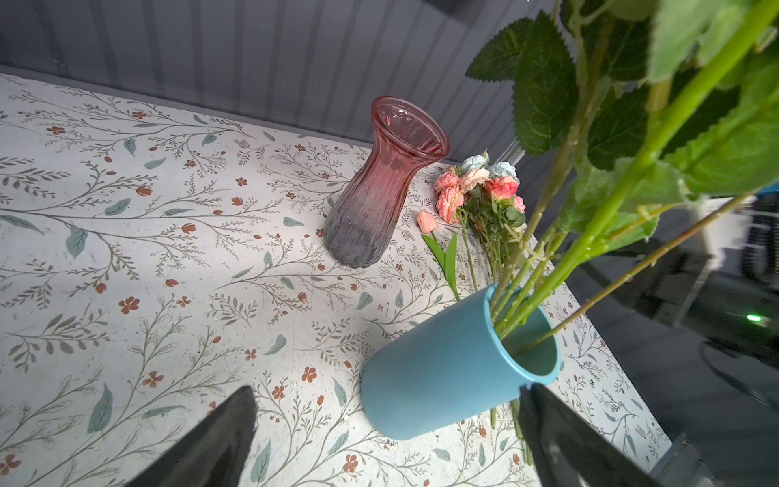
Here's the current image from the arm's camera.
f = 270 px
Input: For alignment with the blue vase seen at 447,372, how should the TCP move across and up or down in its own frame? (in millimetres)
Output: It's 47 millimetres right and 92 millimetres down.
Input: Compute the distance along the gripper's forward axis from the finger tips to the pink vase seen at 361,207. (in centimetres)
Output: 27.5 centimetres from the fingertips.
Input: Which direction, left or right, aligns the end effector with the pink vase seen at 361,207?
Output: Left, as far as I can tell.
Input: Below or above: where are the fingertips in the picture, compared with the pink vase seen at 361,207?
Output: The fingertips appear below the pink vase seen at 361,207 in the picture.
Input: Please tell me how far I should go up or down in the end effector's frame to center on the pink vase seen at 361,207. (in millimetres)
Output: Move the gripper 31 millimetres down.
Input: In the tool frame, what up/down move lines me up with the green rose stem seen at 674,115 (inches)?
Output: It's 3.2 inches up in the gripper's frame.
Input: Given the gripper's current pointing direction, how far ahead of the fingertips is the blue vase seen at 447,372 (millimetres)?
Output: That'd be 87 millimetres.
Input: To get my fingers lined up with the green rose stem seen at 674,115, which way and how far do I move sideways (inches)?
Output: About 4.0 inches right.
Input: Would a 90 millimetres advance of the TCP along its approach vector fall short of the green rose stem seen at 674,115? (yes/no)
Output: No.
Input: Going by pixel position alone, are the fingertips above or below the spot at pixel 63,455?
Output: In the camera image, the fingertips are above the spot at pixel 63,455.
